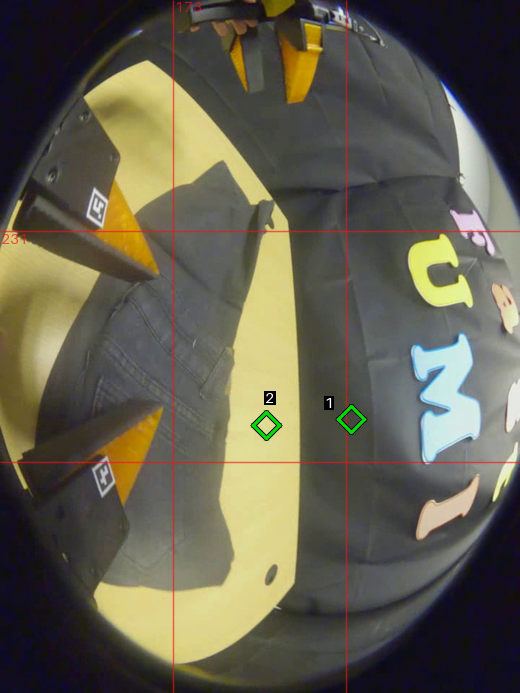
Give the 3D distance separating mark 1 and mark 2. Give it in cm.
32.0 centimeters.

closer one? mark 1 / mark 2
Mark 2.

